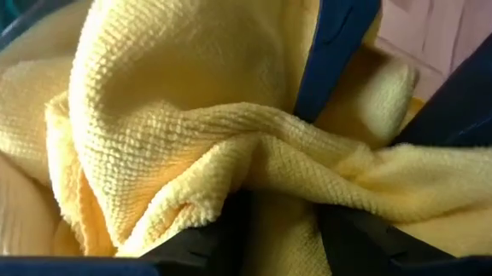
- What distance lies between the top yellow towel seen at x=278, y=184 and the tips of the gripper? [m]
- ~0.024 m.
